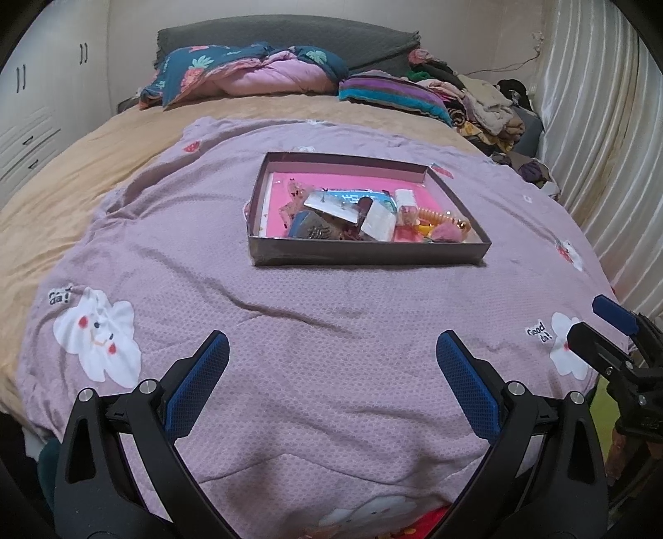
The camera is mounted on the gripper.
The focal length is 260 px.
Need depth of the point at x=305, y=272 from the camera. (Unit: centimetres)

about 26 cm

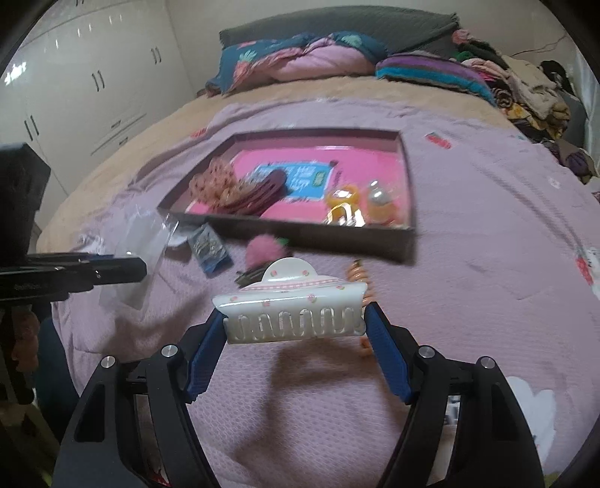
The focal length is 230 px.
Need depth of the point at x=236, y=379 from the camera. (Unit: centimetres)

about 15 cm

